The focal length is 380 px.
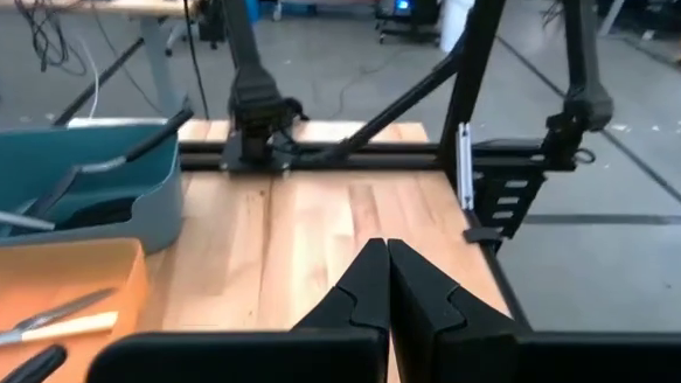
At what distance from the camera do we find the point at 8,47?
3101 mm

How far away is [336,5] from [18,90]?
3158 millimetres

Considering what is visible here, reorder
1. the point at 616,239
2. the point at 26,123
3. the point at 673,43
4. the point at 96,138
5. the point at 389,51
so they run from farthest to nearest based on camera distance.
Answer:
the point at 673,43
the point at 389,51
the point at 26,123
the point at 616,239
the point at 96,138

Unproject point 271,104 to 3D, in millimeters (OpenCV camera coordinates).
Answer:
(-113, -144, 630)

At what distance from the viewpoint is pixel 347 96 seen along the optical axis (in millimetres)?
2885

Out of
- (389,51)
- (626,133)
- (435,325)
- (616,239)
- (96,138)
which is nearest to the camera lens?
(435,325)

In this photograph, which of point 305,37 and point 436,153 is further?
point 305,37

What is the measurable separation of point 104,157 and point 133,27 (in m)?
3.519

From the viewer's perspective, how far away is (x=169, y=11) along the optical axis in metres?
1.687

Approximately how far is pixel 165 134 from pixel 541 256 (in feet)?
5.603

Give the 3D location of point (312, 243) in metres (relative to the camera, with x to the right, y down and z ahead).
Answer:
(-0.042, 0.079, 0.579)

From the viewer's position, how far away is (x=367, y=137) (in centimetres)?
67.7

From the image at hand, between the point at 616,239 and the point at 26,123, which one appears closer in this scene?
the point at 616,239

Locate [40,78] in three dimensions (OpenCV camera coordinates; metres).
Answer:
(-2.162, -0.812, 2.772)

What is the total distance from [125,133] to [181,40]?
3393 mm

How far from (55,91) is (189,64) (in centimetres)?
93.9

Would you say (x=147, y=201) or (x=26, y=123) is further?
(x=26, y=123)

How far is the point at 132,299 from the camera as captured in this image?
44.3 centimetres

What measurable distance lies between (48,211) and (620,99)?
153.09 inches

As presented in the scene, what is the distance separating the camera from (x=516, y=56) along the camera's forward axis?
3.739 m

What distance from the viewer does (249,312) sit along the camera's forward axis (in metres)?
0.483

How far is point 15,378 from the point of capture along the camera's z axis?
0.990 ft

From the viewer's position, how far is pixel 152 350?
0.036 m
